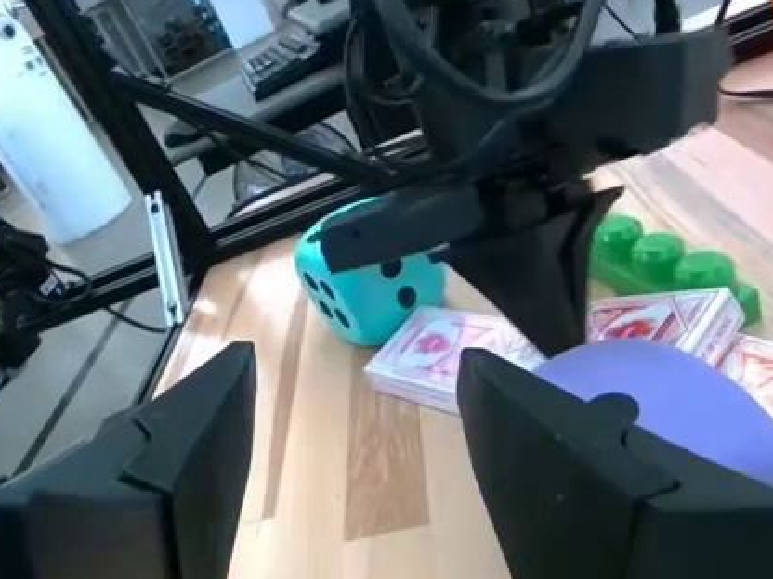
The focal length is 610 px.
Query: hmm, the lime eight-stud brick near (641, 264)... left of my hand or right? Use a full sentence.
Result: Relative to the end effector, the lime eight-stud brick near (641, 264) falls on the right.
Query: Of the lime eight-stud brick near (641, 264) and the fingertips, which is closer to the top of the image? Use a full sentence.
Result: The lime eight-stud brick near (641, 264) is closer to the top edge than the fingertips.
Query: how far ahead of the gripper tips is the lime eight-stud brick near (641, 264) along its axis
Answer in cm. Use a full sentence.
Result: The approach-axis offset between the TCP and the lime eight-stud brick near (641, 264) is 22.0 cm.
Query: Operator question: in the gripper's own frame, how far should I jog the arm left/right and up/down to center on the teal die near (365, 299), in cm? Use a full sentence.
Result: To center the teal die near (365, 299) on the tool axis, the gripper moves 3.1 cm right and 10.9 cm down.
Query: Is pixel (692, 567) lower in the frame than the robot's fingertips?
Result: Yes.
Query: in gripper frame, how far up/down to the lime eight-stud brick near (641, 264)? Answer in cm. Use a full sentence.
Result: In the end effector's frame, the vertical correction needed to align with the lime eight-stud brick near (641, 264) is 6.1 cm down.
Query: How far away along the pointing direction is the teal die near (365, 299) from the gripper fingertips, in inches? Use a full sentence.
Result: Along the gripper's pointing direction, the teal die near (365, 299) lies ahead of the fingertips by 11.0 in.
